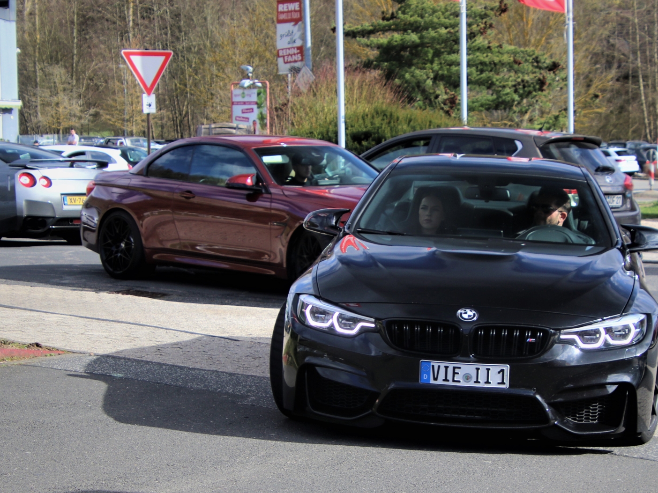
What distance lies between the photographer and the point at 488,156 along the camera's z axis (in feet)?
26.0

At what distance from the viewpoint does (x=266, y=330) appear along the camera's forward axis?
358 inches

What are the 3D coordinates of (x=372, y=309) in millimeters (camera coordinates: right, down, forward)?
(220, 318, 5404)

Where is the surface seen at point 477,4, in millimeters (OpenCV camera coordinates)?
(5143, -8376, 36561)

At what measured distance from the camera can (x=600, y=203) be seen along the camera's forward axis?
6745 millimetres

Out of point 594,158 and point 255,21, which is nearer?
point 594,158

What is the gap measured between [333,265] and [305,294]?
1.06ft

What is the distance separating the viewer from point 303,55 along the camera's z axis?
21.8 meters

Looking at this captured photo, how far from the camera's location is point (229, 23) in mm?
53693

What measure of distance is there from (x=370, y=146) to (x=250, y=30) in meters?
30.7

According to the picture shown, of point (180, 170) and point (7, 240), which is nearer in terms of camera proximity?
point (180, 170)

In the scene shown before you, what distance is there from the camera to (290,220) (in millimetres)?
10835

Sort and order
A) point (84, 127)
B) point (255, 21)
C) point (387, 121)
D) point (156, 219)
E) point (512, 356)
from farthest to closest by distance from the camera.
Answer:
point (84, 127)
point (255, 21)
point (387, 121)
point (156, 219)
point (512, 356)

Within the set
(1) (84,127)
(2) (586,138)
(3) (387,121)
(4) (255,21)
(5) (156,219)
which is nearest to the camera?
(5) (156,219)

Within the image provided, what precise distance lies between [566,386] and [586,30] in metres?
55.4

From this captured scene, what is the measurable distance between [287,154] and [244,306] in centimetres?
201

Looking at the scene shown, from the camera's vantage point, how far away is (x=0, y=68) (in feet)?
161

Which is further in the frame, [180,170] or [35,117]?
[35,117]

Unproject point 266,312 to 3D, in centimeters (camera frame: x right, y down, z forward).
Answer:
(-58, 62, 1013)

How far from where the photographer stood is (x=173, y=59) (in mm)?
59308

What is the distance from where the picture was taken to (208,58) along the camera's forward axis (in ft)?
177

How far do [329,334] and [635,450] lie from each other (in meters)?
1.77

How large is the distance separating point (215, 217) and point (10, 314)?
8.34 ft
